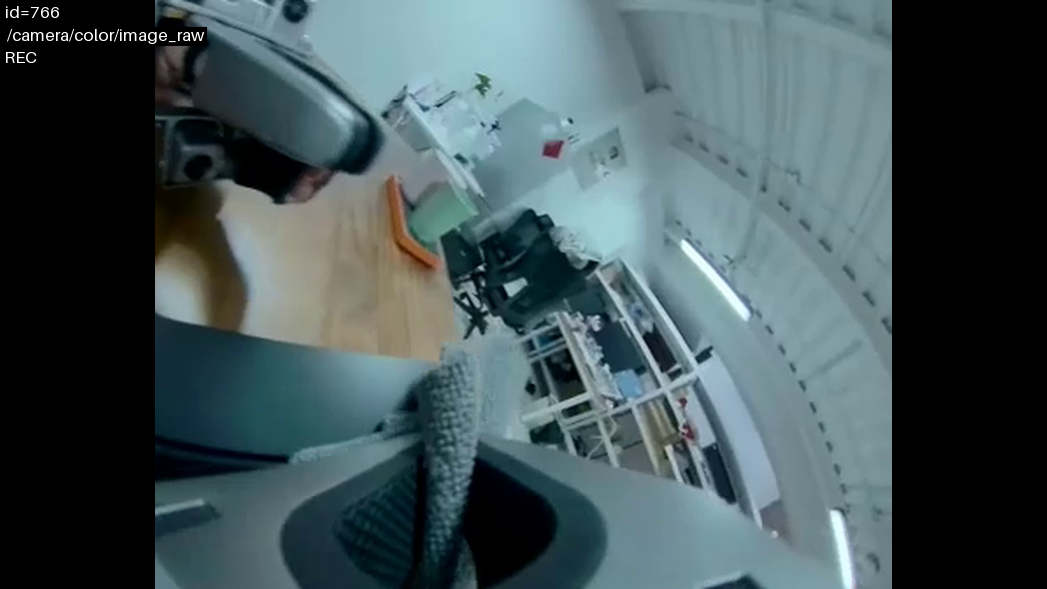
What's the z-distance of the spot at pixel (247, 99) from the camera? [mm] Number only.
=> 45
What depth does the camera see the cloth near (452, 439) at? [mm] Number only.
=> 80
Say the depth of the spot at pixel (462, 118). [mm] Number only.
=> 1220
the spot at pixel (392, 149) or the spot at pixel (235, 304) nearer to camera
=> spot at pixel (235, 304)
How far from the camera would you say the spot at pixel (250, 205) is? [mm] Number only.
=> 125
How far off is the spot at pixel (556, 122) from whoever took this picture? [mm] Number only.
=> 1876
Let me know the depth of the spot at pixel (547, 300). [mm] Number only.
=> 1581
